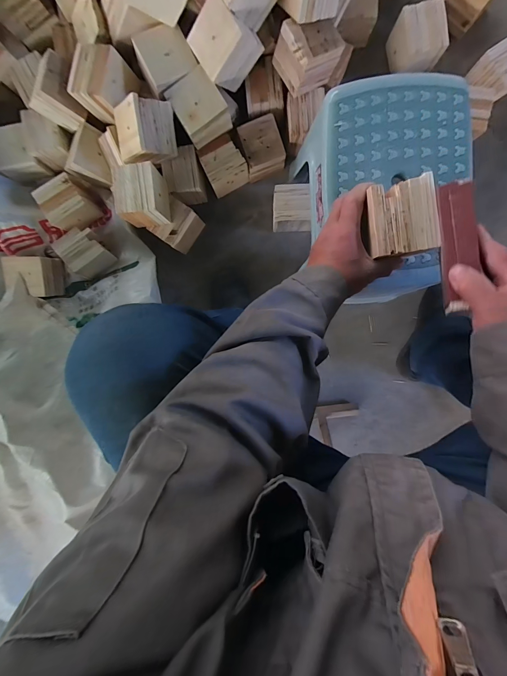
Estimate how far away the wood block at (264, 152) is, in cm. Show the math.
Opposite edges: (253, 119), (269, 175)
True size: about 13.5 cm
Size in the image = sqrt((269 - 253)^2 + (175 - 119)^2) = 58 px
Focal length: about 300 px
Depth = focal length * true size / size in the image = 300 * 13.5 / 58 = 69.8 cm
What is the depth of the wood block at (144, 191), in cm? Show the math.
Opposite edges: (141, 162), (141, 228)
True size: about 13.7 cm
Size in the image = 228 - 162 = 66 px
Depth = focal length * true size / size in the image = 300 * 13.7 / 66 = 62.3 cm
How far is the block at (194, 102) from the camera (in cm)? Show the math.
Opposite edges: (183, 77), (219, 136)
True size: about 14.3 cm
Size in the image = sqrt((219 - 183)^2 + (136 - 77)^2) = 69 px
Depth = focal length * true size / size in the image = 300 * 14.3 / 69 = 62.2 cm
